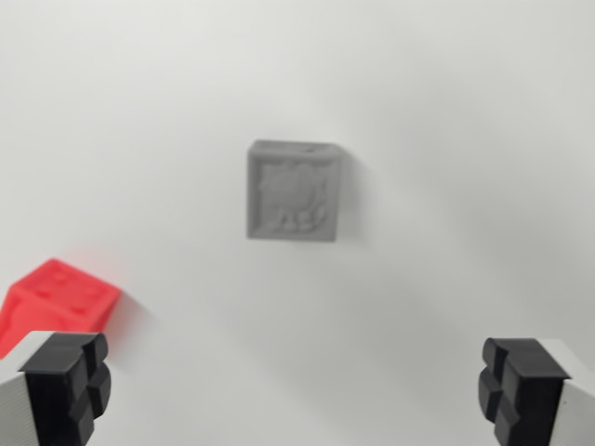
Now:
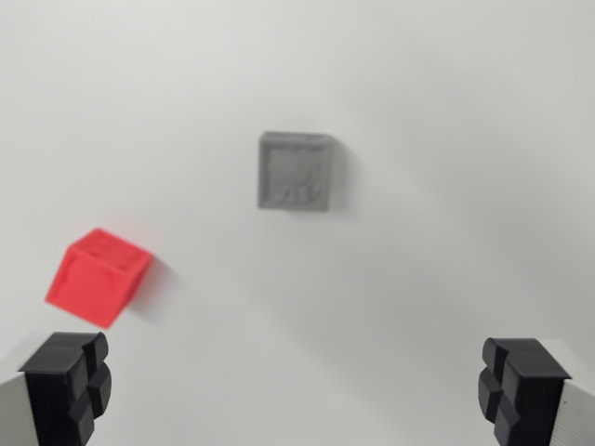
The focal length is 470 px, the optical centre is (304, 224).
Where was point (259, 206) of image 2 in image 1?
[249, 235]
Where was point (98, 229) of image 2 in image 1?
[52, 261]
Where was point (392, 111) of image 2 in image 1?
[413, 116]
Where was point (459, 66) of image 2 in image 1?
[496, 60]
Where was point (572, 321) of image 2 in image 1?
out of view
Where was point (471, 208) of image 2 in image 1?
[508, 233]
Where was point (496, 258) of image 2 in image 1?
[537, 293]
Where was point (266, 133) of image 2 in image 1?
[257, 143]
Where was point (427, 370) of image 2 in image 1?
[452, 424]
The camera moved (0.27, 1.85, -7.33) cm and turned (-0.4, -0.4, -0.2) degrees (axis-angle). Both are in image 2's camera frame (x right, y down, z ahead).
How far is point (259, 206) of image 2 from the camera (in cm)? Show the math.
Same point in image 1: (249, 235)
Lens distortion: small
Without the rotation = (249, 235) rotated by (0.4, 0.4, 0.2) degrees = (252, 232)
Parallax in y = 232 - 206 = 26 px
Pixels from centre = 232 - 224 = 8 px
Depth = (focal length * move down - pixels from centre * move ahead) / parallax = (470 * 1.85 - 8 * (-7.33)) / 26 = (869.5 - (-58.64)) / 26 = 928.14 / 26 = 35.7 cm
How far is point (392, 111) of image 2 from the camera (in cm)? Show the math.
Same point in image 1: (413, 116)
Lens distortion: small
Without the rotation = (413, 116) rotated by (0.4, 0.4, 0.2) degrees = (417, 113)
Parallax in x = 417 - 392 = 25 px
Pixels from centre = 417 - 304 = 113 px
Depth = (focal length * move right - pixels from centre * move ahead) / parallax = (470 * 0.27 - 113 * (-7.33)) / 25 = (126.9 - (-828.29)) / 25 = 955.19 / 25 = 38.2 cm
